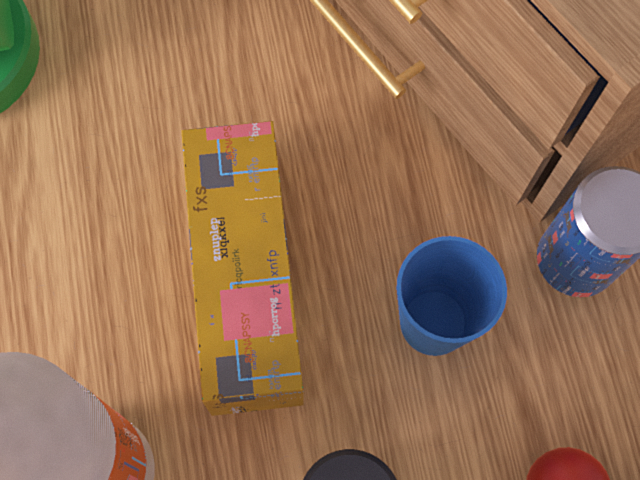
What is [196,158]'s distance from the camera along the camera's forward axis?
0.730 m

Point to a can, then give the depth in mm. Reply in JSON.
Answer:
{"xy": [593, 234], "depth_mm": 662}

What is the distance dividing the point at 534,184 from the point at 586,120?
0.130 metres

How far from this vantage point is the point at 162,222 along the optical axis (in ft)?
2.590

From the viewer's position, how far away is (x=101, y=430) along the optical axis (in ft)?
1.776

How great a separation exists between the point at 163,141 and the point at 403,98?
209 mm

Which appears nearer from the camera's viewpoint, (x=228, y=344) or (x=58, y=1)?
(x=228, y=344)

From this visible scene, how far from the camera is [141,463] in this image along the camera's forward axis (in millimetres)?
669

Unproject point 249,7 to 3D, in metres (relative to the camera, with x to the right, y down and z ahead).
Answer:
(-0.063, -0.207, 0.854)

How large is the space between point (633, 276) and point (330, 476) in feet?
1.065

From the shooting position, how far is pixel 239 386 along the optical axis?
0.676 meters

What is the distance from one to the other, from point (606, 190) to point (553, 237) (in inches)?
2.66

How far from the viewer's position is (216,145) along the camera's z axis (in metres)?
0.734

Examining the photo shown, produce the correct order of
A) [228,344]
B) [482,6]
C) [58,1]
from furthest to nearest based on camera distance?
1. [58,1]
2. [228,344]
3. [482,6]

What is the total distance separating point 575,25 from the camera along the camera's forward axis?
57.9cm

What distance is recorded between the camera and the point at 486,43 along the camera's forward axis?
65.6 cm

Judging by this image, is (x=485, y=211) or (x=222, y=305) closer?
(x=222, y=305)

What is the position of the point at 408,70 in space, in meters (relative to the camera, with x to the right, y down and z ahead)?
(0.070, -0.134, 0.761)
